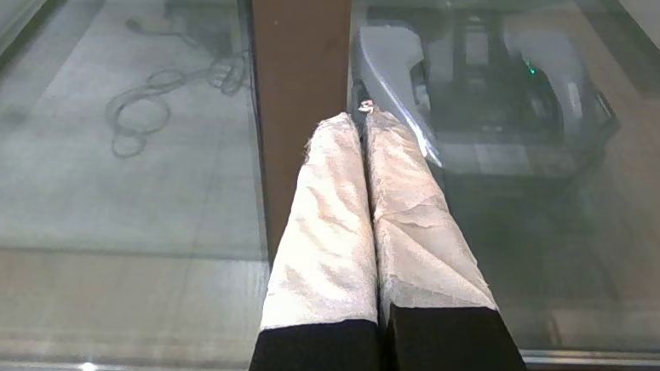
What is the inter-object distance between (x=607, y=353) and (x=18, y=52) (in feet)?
3.217

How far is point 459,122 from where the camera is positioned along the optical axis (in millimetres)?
592

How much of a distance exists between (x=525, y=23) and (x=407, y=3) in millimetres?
114

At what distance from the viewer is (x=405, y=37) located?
0.523m

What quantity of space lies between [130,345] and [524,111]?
0.704 m

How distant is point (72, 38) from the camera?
512 mm

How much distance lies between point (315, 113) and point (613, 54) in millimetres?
294

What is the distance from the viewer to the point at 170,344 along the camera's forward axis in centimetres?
89.2

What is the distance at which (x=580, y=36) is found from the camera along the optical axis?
52.4 centimetres

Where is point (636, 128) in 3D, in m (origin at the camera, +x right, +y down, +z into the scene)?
(0.326, -0.062, 0.595)

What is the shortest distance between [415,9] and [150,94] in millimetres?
274

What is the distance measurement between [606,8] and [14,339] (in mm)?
965

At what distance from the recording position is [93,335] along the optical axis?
88.9 cm

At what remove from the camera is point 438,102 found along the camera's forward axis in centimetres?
57.6

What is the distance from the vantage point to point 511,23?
1.689 ft

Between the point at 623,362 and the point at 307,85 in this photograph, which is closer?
the point at 307,85

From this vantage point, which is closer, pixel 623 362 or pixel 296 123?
pixel 296 123

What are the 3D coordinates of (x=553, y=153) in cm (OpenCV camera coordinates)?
(24.6, -3.6, 61.5)

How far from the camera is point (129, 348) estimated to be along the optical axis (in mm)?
912

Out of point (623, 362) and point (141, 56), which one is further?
point (623, 362)

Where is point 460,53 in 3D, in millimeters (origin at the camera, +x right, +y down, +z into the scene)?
(126, -129, 537)
